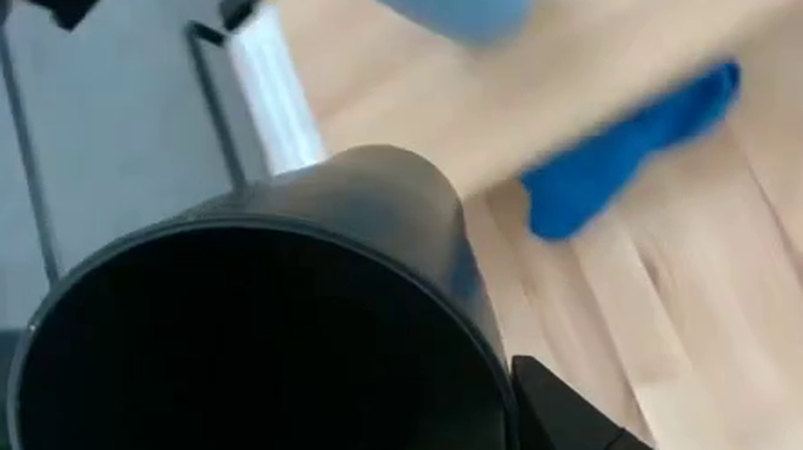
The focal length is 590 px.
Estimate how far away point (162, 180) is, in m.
1.871
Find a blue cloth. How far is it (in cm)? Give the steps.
Position in the image: (578, 182)
Edge pixels: (530, 217), (738, 84)
Span in the image = sqrt((738 - 530)^2 + (217 - 84)^2) = 247 px
True span ≈ 17.0 cm
Depth = focal length * true span / span in the image = 590 * 17.0 / 247 = 40.6 cm
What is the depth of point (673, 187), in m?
0.423
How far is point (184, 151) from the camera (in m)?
1.831
